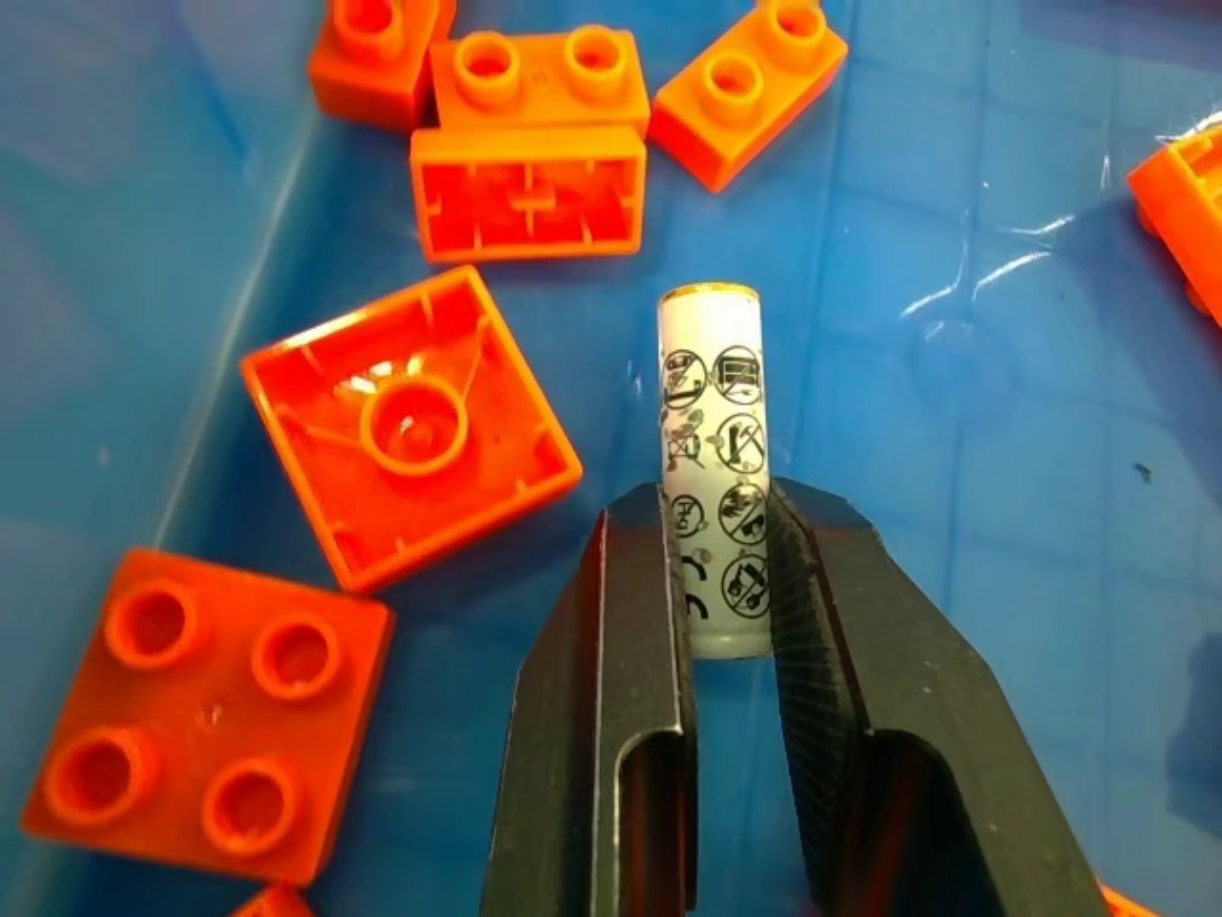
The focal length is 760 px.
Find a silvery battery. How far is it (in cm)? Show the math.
Location: (713, 392)
Opposite edges: (712, 283), (718, 657)
Size in the image = √((718 − 712)² + (657 − 283)²) = 374 px
Real size ≈ 5.1 cm
Depth = focal length × real size / size in the image = 760 × 5.1 / 374 = 10.4 cm
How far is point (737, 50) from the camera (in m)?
0.13
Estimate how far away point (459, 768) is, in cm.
9.9
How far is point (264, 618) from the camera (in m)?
0.09
